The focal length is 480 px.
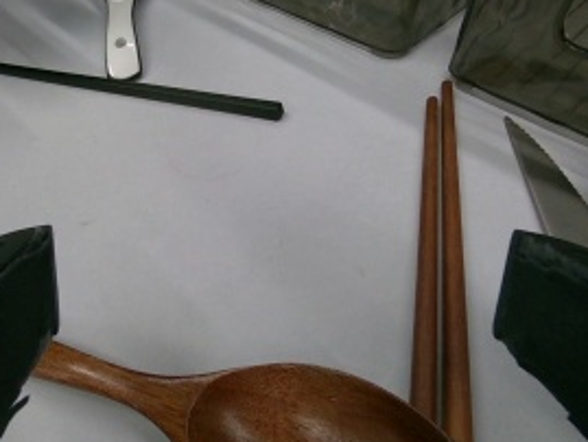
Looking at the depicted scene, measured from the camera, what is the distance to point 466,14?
0.191 metres

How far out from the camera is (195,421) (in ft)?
0.381

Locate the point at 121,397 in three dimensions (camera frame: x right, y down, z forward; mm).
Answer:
(-45, 46, 120)

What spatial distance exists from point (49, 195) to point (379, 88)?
14.7 centimetres

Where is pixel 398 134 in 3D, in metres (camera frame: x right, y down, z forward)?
(0.041, -0.035, 0.196)

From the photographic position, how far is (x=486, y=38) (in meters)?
0.190

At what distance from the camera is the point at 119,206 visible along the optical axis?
17.3 centimetres

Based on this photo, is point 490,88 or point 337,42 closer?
point 490,88

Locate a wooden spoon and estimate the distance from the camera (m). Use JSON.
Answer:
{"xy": [287, 414], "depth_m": 0.122}

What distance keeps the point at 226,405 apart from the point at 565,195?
133mm

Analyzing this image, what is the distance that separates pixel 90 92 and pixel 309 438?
18.2 cm

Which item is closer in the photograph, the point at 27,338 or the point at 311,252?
the point at 27,338

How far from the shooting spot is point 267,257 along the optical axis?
160mm

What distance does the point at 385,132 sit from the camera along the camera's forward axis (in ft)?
0.646

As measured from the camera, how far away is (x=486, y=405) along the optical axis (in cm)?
13.3

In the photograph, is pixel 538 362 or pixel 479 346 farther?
pixel 479 346

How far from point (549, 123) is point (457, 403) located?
0.121 metres

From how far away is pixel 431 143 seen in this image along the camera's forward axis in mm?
190
